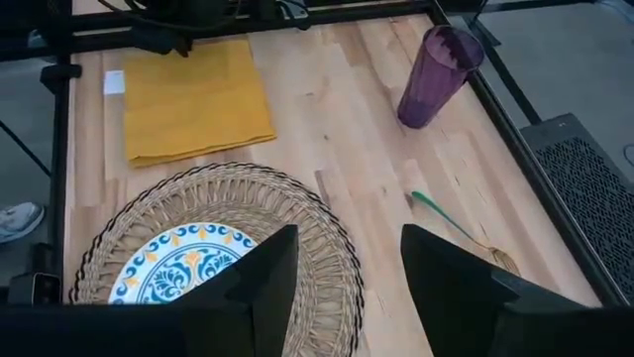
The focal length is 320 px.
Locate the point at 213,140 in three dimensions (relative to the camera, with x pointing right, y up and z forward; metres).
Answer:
(-0.169, 0.065, 0.517)

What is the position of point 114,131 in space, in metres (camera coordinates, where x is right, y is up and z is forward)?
(-0.327, 0.079, 0.512)

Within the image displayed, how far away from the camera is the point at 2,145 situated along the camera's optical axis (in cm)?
128.5

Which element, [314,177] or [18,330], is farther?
[314,177]

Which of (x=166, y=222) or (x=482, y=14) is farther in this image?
(x=482, y=14)

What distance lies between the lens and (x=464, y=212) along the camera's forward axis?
515mm

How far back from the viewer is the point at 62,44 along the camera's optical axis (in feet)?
1.830

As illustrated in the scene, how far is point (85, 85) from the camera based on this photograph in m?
0.545

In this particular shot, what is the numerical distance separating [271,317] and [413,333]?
422 mm

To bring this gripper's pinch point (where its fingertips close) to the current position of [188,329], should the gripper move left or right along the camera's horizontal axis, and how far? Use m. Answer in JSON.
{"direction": "left", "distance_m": 0.025}

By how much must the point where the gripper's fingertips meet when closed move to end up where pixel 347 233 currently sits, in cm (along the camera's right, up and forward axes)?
(3.2, -6.0, 37.0)

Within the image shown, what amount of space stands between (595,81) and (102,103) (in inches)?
92.68

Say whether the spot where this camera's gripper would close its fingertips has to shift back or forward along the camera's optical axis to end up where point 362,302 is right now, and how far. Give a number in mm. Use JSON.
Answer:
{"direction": "forward", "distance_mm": 327}

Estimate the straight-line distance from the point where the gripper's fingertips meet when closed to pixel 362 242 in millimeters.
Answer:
378

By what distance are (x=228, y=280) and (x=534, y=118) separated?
194.7 centimetres

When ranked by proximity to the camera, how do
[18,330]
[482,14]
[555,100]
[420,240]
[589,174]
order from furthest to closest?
[482,14], [555,100], [589,174], [420,240], [18,330]

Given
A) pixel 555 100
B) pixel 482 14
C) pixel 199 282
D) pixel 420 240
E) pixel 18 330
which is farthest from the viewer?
pixel 482 14

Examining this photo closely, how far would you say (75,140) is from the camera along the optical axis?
0.499 metres

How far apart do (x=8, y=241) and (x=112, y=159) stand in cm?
94.8

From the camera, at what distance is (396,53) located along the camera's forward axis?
0.658m

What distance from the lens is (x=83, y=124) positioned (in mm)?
512

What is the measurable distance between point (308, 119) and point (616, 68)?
89.15 inches

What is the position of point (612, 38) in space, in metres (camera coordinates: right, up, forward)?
(1.834, 0.888, 1.993)

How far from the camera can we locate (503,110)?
60.1 centimetres

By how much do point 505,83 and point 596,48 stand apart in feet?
2.537

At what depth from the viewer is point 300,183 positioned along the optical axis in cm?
50.4

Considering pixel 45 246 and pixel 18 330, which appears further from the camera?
pixel 45 246
